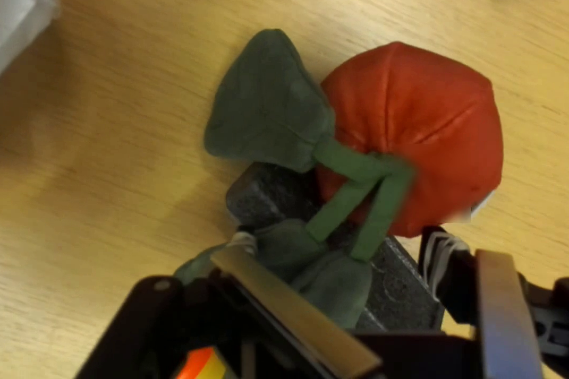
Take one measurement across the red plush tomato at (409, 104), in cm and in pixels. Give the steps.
Real size ≈ 6.7 cm
Edge pixels: (380, 47), (465, 209)
Size in the image = √((465 − 380)² + (209 − 47)²) = 183 px
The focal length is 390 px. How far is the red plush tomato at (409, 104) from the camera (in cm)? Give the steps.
Depth = focal length × real size / size in the image = 390 × 6.7 / 183 = 14.3 cm
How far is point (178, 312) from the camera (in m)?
0.103
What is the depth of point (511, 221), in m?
0.227
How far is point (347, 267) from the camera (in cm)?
13.3
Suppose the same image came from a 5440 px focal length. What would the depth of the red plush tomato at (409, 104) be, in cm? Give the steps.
Depth = focal length × real size / size in the image = 5440 × 6.7 / 183 = 199.2 cm
